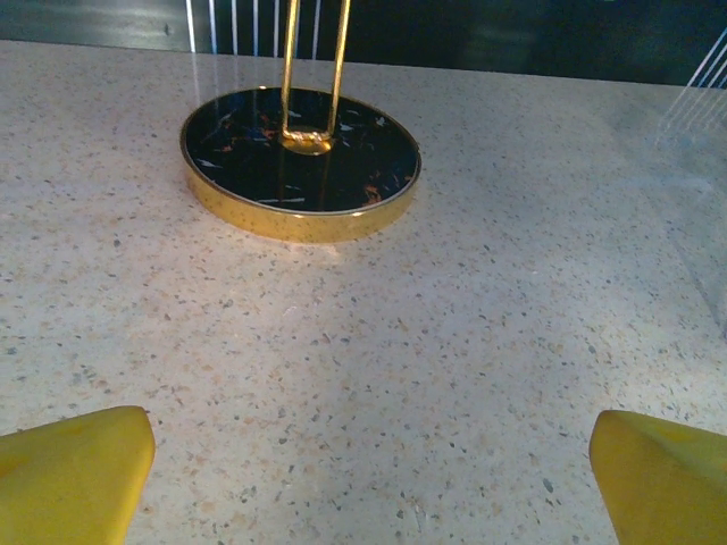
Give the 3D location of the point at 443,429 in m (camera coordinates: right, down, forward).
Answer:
(0.034, 0.068, 0.190)

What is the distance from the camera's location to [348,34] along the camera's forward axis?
432mm

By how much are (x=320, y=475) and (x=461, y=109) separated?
0.352 metres

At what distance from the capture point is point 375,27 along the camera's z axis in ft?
1.426

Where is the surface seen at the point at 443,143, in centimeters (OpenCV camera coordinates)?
(6.6, -10.5, 36.1)

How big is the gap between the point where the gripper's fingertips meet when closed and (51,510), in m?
0.055

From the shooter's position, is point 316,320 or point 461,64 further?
point 461,64

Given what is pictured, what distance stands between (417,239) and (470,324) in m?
0.067

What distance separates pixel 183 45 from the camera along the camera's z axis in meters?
0.403

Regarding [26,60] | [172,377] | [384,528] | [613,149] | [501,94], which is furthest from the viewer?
[501,94]

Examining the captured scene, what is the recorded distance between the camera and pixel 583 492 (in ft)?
0.593

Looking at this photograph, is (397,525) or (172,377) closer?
(397,525)

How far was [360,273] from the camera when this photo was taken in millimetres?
246

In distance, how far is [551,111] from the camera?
443 mm

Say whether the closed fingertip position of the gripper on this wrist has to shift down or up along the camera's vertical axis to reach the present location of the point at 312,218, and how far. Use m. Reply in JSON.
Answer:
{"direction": "up", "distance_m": 0.064}

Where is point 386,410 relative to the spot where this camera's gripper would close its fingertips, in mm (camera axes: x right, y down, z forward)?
(9, 26, 99)

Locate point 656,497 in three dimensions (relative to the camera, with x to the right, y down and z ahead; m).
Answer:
(0.049, 0.038, 0.073)

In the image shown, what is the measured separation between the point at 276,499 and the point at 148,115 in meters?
0.283

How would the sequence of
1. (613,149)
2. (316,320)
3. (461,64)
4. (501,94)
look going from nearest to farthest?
(316,320) < (613,149) < (501,94) < (461,64)

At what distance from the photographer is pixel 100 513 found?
0.255 ft

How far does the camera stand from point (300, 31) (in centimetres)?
41.5

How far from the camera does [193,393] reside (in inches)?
7.17

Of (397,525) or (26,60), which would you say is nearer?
(397,525)

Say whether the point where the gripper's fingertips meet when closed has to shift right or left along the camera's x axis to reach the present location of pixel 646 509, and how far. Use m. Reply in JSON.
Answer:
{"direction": "right", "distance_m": 0.047}

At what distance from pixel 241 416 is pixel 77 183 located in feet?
0.592

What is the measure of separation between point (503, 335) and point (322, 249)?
0.110 m

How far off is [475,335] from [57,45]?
0.414 meters
